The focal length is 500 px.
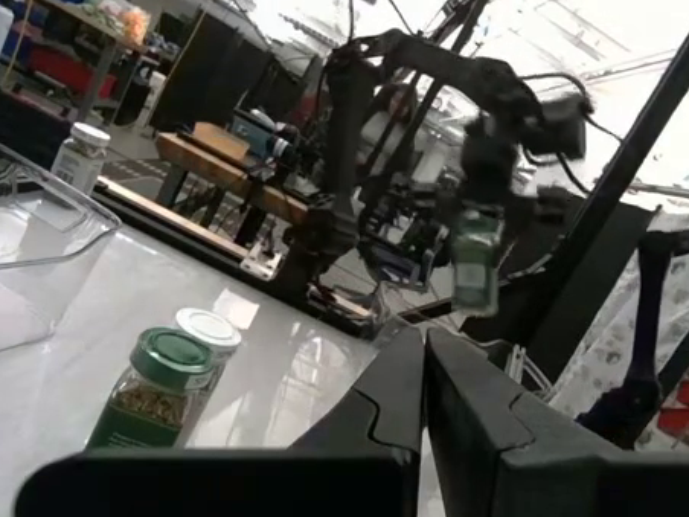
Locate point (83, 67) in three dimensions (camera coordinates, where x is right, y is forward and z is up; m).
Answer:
(-1.919, 3.788, 1.404)

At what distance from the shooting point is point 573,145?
1.819 ft

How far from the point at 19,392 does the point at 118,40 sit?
4.06 meters

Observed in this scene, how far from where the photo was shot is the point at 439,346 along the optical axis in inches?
3.56

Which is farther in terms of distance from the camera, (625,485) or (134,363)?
(134,363)

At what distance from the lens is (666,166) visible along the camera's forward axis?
3.79m

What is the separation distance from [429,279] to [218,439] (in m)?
0.41

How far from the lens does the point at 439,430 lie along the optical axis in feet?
0.28

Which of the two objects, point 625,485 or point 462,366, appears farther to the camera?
point 462,366

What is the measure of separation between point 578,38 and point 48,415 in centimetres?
446.7

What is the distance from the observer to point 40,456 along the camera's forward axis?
31.4 centimetres

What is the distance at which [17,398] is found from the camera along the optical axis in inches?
13.75

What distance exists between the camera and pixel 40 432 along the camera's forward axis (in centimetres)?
33.2

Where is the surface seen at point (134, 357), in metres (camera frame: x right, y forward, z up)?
(-0.113, 0.274, -0.054)

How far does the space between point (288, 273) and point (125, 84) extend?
386.5 cm

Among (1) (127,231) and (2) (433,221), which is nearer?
(2) (433,221)

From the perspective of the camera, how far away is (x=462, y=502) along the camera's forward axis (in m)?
0.07

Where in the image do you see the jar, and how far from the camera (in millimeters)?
(477, 255), 546 millimeters
